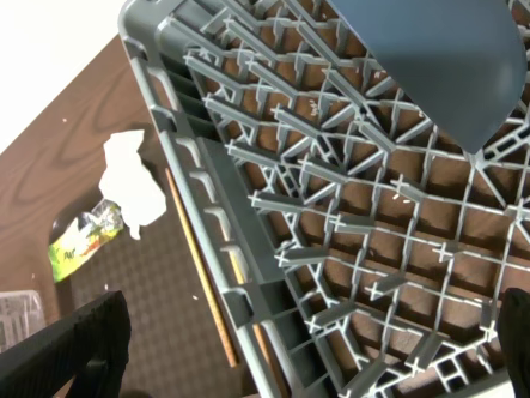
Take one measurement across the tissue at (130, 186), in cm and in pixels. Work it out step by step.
Actual span ~ 11.9 cm
Opposite edges: (113, 135), (143, 225)
Apparent span = sqrt((143 - 113)**2 + (225 - 135)**2) = 95 px
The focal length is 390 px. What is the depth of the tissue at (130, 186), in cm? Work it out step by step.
Depth = focal length * actual span / apparent span = 390 * 11.9 / 95 = 48.9 cm
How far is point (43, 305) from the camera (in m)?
0.55
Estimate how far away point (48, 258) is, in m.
0.56
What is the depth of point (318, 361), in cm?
34.9
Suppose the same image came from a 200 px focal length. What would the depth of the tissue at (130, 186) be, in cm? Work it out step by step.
Depth = focal length * actual span / apparent span = 200 * 11.9 / 95 = 25.1 cm
